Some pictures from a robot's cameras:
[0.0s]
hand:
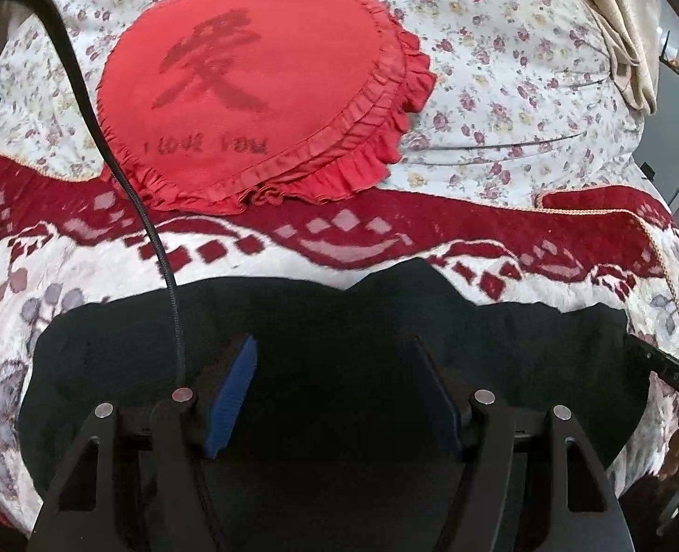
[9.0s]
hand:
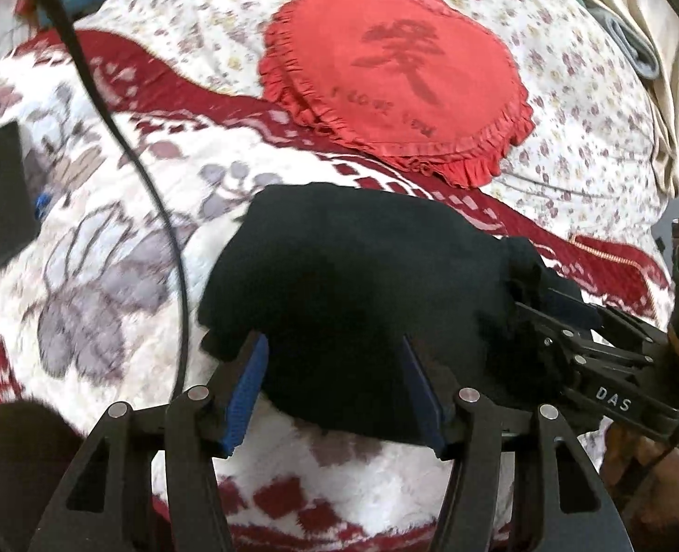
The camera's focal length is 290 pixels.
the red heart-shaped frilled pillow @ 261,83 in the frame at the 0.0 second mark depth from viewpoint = 8.6 in
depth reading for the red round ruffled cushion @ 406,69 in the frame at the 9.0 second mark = 11.0 in
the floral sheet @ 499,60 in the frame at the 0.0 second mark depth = 13.2 in
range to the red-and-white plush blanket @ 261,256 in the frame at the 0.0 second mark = 8.6 in
